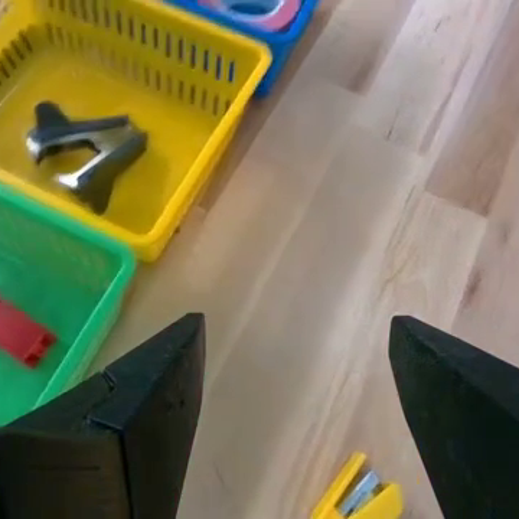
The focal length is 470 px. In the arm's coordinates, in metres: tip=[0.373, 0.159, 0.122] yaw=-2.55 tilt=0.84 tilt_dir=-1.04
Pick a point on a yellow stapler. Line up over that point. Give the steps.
Yellow stapler: at (361, 489)
Where the gripper would land: (266, 425)
Offset right in the image ≈ 0.039 m
Offset up in the image ≈ -0.026 m
Image right, in the arm's axes = (cos(yaw), sin(yaw)) = (cos(-2.55), sin(-2.55)) = (-0.830, -0.558)
Image up, in the arm's axes = (-sin(yaw), cos(yaw)) = (0.558, -0.830)
Move = offset right × image right + offset up × image up = 0.039 × (-0.830, -0.558) + (-0.026) × (0.558, -0.830) = (-0.047, 0.000) m
Target = tip + move = (0.373, 0.159) + (-0.047, 0.000) = (0.326, 0.159) m
Length of the move = √((-0.047)² + 0.000²) = 0.047 m
Lined up already (within 0.02 m)? 0.047 ≥ 0.02, so no
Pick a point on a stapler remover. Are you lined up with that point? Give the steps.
Stapler remover: at (118, 153)
Where the gripper would land: (266, 425)
Offset right in the image ≈ -0.076 m
Offset up in the image ≈ 0.125 m
Image right, in the arm's axes = (cos(yaw), sin(yaw)) = (cos(-2.55), sin(-2.55)) = (-0.830, -0.558)
Image up, in the arm's axes = (-sin(yaw), cos(yaw)) = (0.558, -0.830)
Move = offset right × image right + offset up × image up = -0.076 × (-0.830, -0.558) + 0.125 × (0.558, -0.830) = (0.133, -0.061) m
Target = tip + move = (0.373, 0.159) + (0.133, -0.061) = (0.506, 0.098) m
Length of the move = √(0.133² + (-0.061)²) = 0.146 m
Lined up (within 0.02 m)? 0.146 ≥ 0.02, so no
